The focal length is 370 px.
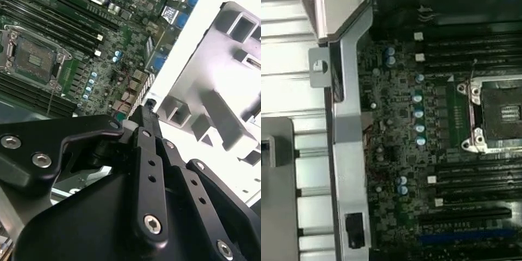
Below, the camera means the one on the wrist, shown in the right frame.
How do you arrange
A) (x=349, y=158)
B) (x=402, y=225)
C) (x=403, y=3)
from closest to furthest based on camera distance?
(x=349, y=158) → (x=403, y=3) → (x=402, y=225)

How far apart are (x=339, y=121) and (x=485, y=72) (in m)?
0.200

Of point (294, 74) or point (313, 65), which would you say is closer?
point (313, 65)

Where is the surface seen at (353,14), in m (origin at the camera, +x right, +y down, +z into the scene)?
(-0.022, -0.068, 0.212)

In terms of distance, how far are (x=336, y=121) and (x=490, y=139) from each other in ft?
0.642

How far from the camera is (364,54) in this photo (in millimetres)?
360

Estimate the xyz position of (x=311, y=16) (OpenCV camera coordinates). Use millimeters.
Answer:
(-52, -74, 235)

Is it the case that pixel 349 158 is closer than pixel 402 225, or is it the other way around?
pixel 349 158

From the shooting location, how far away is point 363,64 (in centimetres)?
35.9

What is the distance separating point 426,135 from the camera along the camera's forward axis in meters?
0.361

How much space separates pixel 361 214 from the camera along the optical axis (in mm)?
205

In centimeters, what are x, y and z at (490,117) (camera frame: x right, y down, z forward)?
(9.7, -1.3, 36.5)

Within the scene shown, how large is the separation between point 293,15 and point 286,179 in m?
0.169

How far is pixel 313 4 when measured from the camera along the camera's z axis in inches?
8.77

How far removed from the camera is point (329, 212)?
1.210ft

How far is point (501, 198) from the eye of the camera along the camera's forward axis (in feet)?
1.196

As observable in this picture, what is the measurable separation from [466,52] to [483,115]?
0.211 feet

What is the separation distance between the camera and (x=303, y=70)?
37.2 centimetres

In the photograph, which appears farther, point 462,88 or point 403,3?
point 462,88

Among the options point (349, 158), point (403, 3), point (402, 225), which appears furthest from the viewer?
point (402, 225)

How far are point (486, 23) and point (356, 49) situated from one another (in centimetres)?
19.3

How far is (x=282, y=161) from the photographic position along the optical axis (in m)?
0.360

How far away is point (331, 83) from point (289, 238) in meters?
0.205
